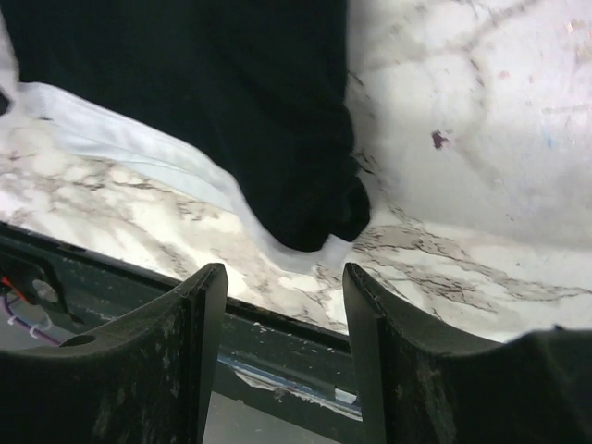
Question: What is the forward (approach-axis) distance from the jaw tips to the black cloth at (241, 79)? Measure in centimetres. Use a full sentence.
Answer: Ignoring sideways offset, the black cloth at (241, 79) is ahead of the fingertips along the gripper's pointing direction by 4.0 cm.

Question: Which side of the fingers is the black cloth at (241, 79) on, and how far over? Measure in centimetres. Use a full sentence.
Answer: Compared with the fingertips, the black cloth at (241, 79) sits off to the side by 1.4 cm left.

